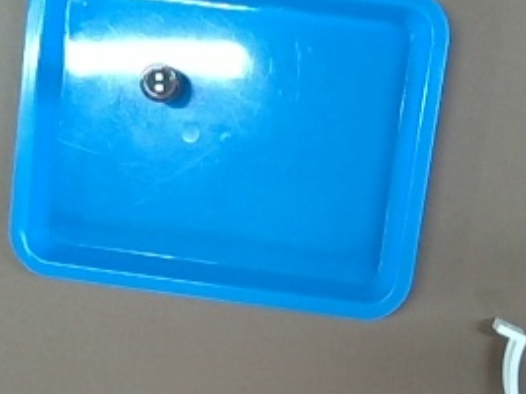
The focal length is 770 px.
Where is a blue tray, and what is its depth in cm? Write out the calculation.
Location: (406, 146)
Edges: (18, 108), (433, 159)
Apparent span = √((433 - 18)² + (159 - 108)²) = 418 px
Real span ≈ 33.4 cm
Distance from the camera = focal length × real span / apparent span = 770 × 33.4 / 418 = 61.5 cm
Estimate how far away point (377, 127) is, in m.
0.627
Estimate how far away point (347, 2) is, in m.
0.597
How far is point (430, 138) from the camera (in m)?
0.602
